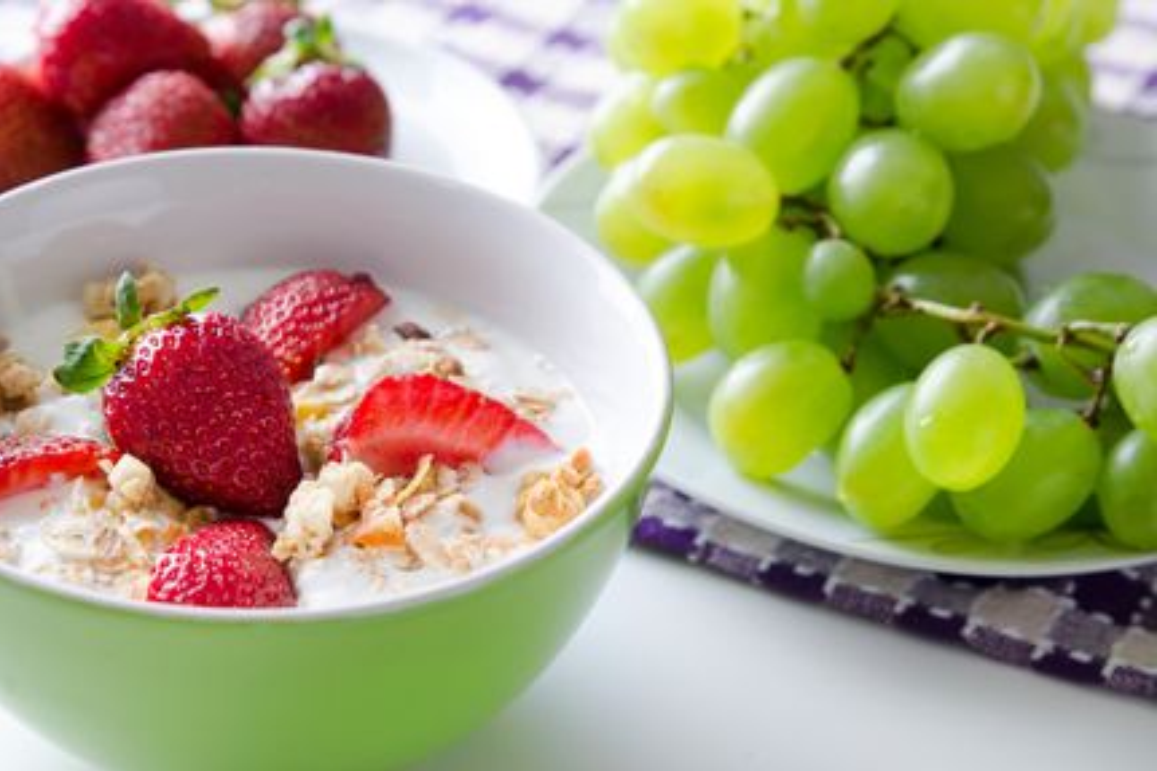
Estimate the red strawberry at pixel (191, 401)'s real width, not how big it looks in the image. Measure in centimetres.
2.7

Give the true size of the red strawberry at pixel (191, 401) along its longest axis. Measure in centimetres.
4.4

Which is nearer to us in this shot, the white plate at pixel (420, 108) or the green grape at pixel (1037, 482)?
green grape

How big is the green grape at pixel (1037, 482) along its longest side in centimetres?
2.8

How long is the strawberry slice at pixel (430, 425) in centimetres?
3.6

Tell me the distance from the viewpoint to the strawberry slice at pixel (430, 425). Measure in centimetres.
48.7

